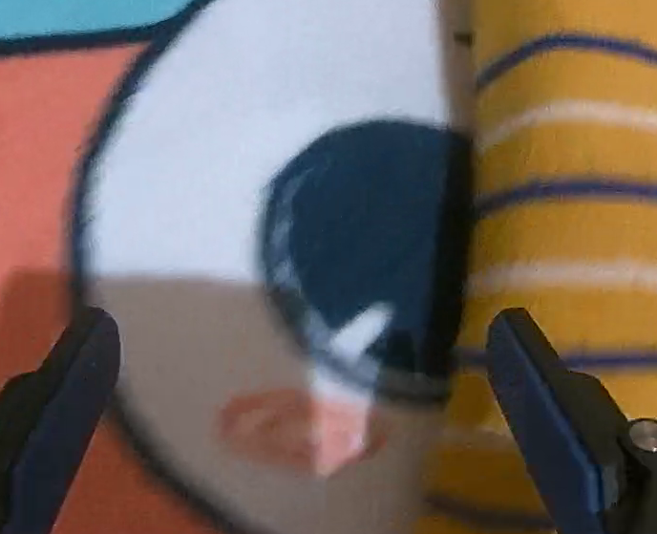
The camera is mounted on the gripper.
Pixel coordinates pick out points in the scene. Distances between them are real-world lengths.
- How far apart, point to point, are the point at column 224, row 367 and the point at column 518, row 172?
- Looks like 10.1 cm.
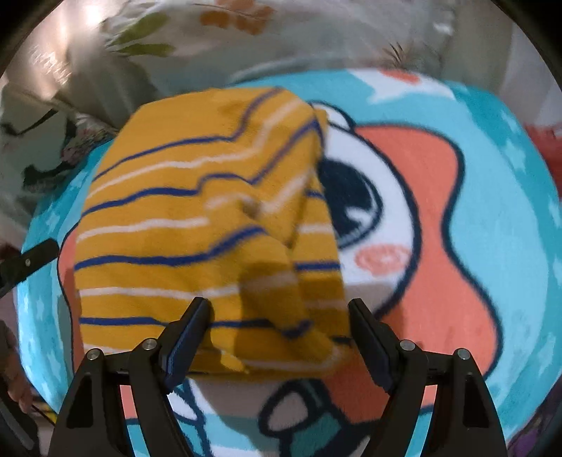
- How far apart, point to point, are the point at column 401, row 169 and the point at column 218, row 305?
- Looks like 15.6 cm.
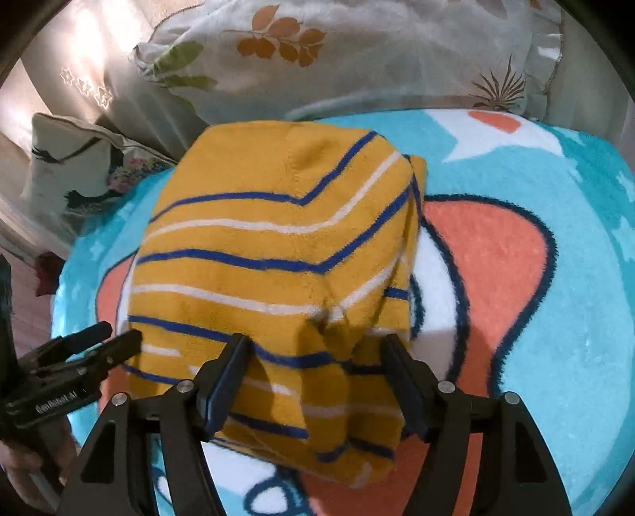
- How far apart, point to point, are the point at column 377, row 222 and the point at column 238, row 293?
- Looks like 7.9 cm.
